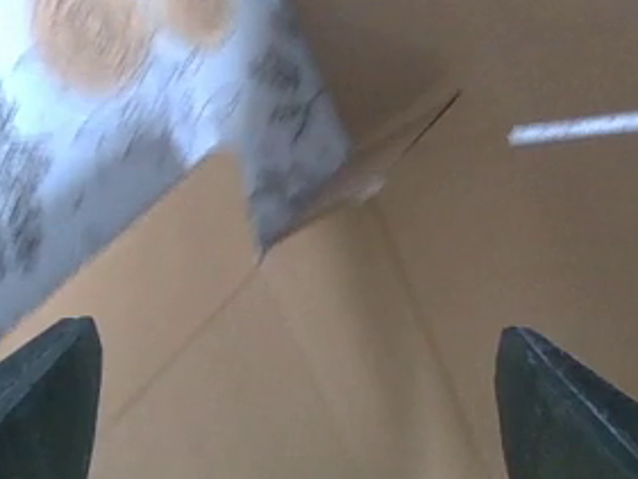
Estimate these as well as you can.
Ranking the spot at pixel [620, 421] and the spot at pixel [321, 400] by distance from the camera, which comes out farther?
The spot at pixel [321, 400]

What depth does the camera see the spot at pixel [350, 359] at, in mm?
Approximately 349 millimeters

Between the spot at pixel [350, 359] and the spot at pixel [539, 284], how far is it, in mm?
Approximately 71 millimeters

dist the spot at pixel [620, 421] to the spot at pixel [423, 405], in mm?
Approximately 287 millimeters

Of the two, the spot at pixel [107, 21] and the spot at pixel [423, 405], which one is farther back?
The spot at pixel [423, 405]

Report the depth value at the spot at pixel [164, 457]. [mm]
Approximately 282 millimeters

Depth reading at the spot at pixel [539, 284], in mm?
Approximately 337 millimeters

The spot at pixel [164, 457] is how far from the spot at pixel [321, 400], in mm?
Approximately 71 millimeters

